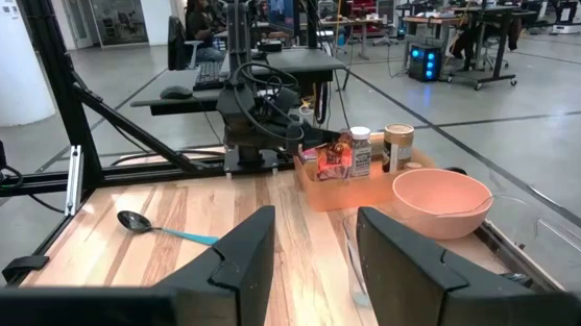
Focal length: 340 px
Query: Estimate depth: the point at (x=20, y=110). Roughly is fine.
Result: Measured from the camera, the point at (x=20, y=110) is 140 in away.
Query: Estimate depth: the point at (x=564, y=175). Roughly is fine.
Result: Measured from the camera, the point at (x=564, y=175) is 93 in away.
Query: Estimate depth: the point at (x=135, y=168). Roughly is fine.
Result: Measured from the camera, the point at (x=135, y=168) is 32 in away.
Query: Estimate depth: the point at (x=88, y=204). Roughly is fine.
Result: Measured from the camera, the point at (x=88, y=204) is 28 in away.
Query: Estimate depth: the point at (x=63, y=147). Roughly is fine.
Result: Measured from the camera, the point at (x=63, y=147) is 123 in away.
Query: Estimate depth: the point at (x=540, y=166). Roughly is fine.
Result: Measured from the camera, the point at (x=540, y=166) is 98 in away.
